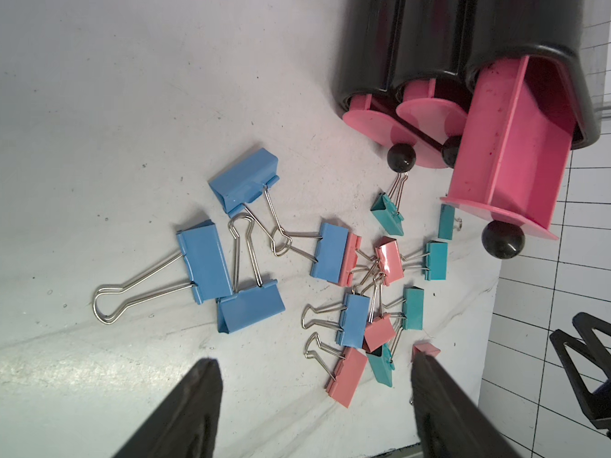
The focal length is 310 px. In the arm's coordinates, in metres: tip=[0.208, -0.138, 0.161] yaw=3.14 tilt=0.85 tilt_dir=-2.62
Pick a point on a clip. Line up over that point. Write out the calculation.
Clip: pixel (239, 185)
Spot straight below the gripper: (148, 265)
Gap right in the image ≈ 0.058 m
Gap up in the image ≈ 0.046 m
Image right, in the arm's axes = (cos(yaw), sin(yaw)) = (cos(3.14), sin(3.14)) = (-1.000, 0.002)
Image up, in the arm's axes = (-sin(yaw), cos(yaw)) = (-0.002, -1.000)
Move = gap right × image right + gap up × image up = 0.058 × (-1.000, 0.002) + 0.046 × (-0.002, -1.000) = (-0.058, -0.046) m
Goal = tip + move = (0.208, -0.138) + (-0.058, -0.046) = (0.150, -0.184) m
Distance to move = √((-0.058)² + (-0.046)²) = 0.074 m
Lined up before moving (within 0.02 m)? 0.074 ≥ 0.02, so no
